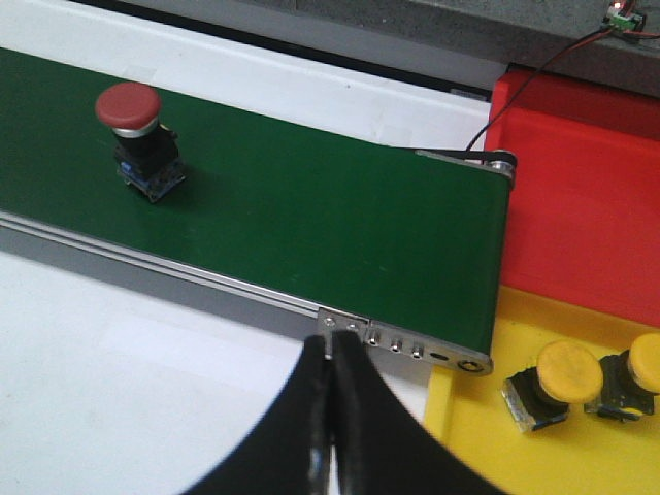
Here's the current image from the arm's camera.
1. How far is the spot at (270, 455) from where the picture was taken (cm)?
Depth: 6.8 centimeters.
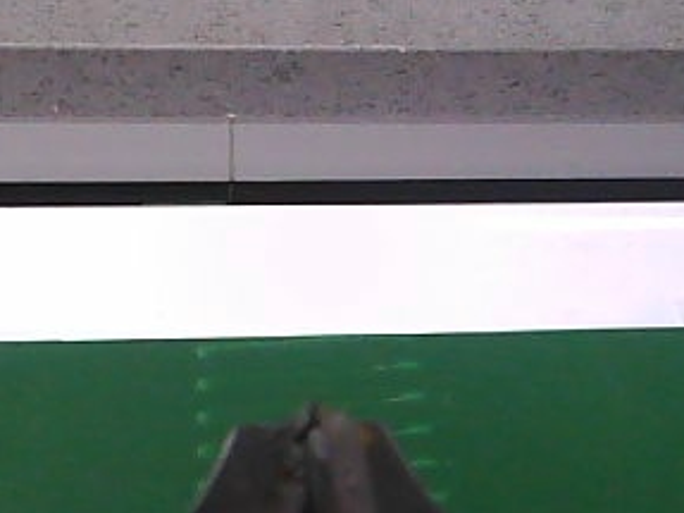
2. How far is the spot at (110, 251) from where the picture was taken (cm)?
Depth: 56.7 centimeters.
